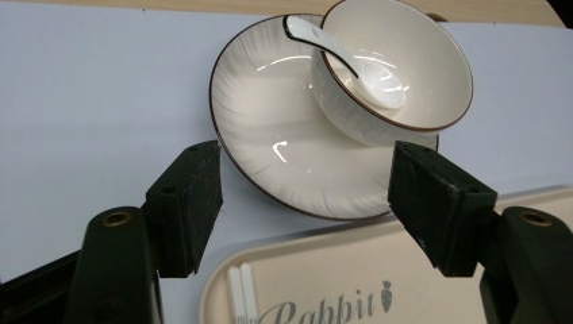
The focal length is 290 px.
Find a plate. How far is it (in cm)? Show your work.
Pixel: (323, 173)
Opposite edges: (225, 48), (365, 218)
Apparent size = √((365 - 225)² + (218 - 48)²) = 220 px
Actual size ≈ 16.0 cm
Distance from the camera = focal length · actual size / apparent size = 290 · 16.0 / 220 = 21.1 cm
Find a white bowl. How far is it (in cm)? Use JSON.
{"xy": [387, 33], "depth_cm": 23.5}
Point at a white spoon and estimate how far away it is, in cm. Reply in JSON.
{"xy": [379, 84], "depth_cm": 24.1}
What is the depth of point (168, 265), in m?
0.074
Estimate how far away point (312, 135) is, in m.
0.237
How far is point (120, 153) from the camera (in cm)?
20.1
